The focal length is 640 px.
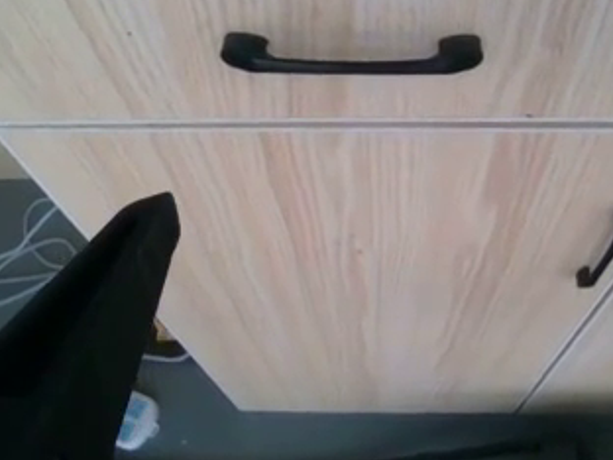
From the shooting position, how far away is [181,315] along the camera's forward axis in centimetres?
66.1

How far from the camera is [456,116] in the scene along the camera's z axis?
37.0 centimetres

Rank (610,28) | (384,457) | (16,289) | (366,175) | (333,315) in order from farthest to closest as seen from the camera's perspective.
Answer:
1. (16,289)
2. (384,457)
3. (333,315)
4. (366,175)
5. (610,28)

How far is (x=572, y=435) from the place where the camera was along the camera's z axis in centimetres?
97.5

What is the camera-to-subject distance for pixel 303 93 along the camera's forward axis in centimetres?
36.3

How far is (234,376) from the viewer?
0.84 metres

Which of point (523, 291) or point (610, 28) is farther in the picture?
point (523, 291)

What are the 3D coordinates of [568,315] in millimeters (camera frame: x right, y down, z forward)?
(260, 84, 619)

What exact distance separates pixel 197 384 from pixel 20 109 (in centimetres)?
75.5

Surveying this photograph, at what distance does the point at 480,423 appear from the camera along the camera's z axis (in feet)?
3.26

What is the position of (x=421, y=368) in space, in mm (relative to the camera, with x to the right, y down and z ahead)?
(143, 169, 787)

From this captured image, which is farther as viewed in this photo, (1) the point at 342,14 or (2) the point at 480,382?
(2) the point at 480,382

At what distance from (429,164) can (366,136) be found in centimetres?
4.9

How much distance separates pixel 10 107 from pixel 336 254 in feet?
0.82

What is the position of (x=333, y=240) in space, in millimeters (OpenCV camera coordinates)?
(23, 8, 510)

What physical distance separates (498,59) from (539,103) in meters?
0.04

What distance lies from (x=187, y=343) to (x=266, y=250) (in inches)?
9.75

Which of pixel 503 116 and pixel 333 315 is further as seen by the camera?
pixel 333 315

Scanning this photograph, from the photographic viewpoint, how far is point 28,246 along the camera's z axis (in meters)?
1.21

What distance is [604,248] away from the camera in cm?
49.7

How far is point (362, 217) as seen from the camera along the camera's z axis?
476 millimetres

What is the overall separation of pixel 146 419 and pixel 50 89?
30.57 inches

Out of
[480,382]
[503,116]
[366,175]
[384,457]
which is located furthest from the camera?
[384,457]
